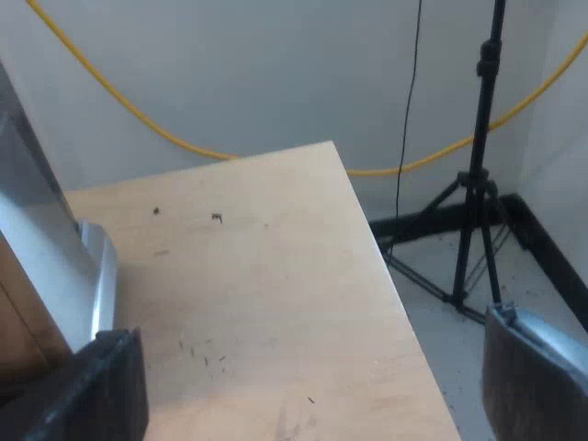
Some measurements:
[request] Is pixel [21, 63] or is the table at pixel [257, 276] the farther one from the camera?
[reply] pixel [21, 63]
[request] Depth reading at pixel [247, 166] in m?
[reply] approximately 0.691 m
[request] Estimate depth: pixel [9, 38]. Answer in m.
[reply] approximately 1.019 m
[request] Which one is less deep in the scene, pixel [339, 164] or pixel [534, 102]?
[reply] pixel [339, 164]
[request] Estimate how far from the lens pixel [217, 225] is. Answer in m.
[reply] approximately 0.615 m
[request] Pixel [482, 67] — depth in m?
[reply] approximately 1.002 m
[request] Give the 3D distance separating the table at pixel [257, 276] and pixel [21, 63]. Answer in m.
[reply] approximately 0.779 m
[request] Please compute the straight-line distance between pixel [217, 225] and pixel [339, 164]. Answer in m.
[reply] approximately 0.169 m
